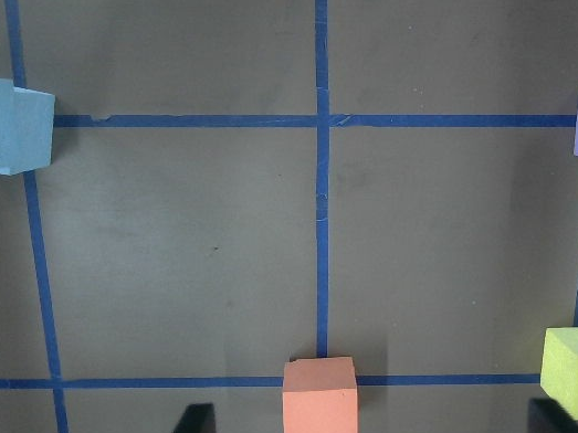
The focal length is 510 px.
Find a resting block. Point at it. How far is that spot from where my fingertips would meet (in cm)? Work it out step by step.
Where the fingertips would meet: pixel (368, 413), depth ≈ 16.0 cm
Resting block: pixel (319, 393), depth ≈ 41.7 cm
Forward = object depth − fingertip depth = 41.7 − 16.0 = 25.7 cm
Right of the fingertips ≈ -2.0 cm
Down from the fingertips ≈ 7.6 cm
Straight-line distance = √(forward² + right² + down²) = √(25.7² + (-2.0)² + 7.6²) = 26.9 cm
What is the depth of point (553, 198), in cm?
44.7
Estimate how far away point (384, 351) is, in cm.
47.5
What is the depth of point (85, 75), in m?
0.414
